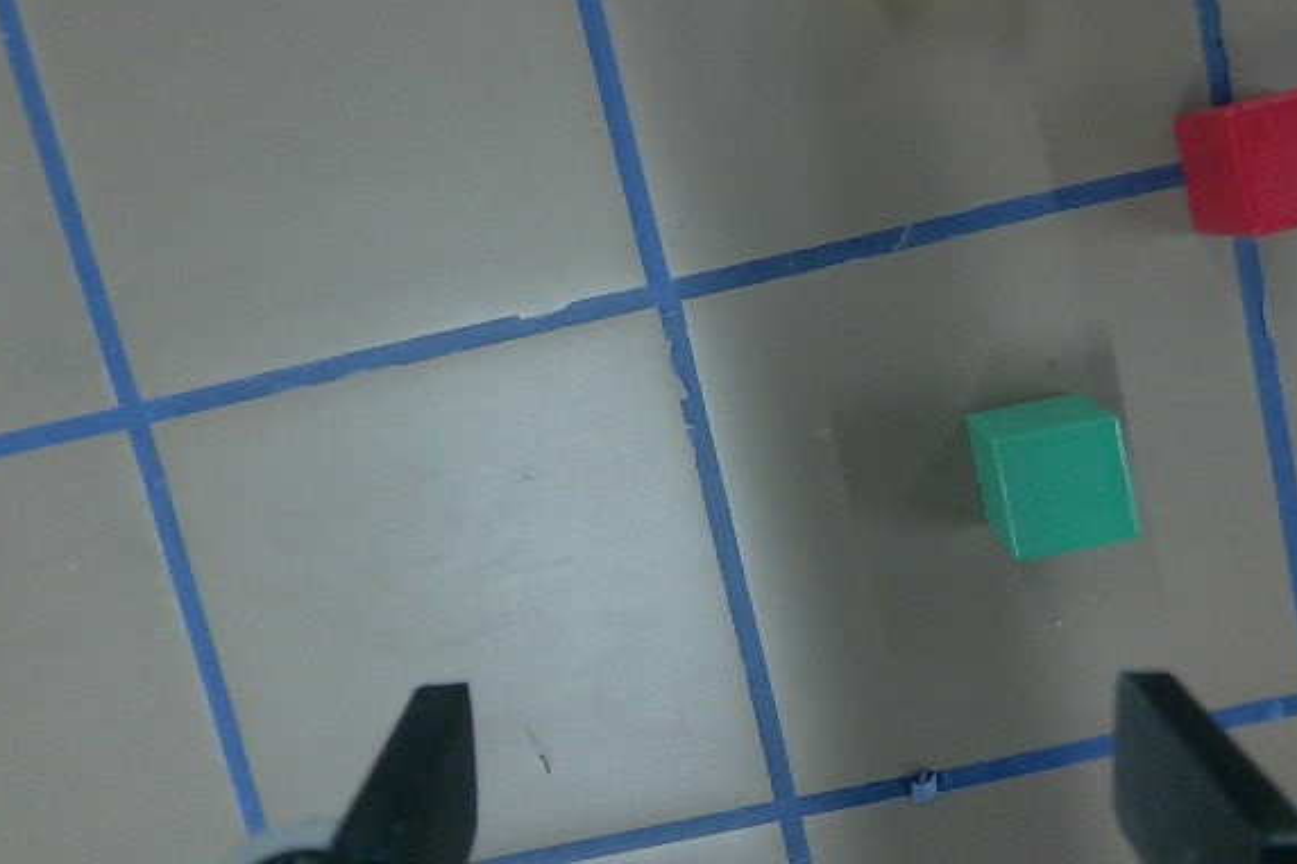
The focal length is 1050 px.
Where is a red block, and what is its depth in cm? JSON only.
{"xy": [1279, 162], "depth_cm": 39.2}
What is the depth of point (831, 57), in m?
0.442
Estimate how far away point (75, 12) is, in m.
0.451
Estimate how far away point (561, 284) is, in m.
0.456
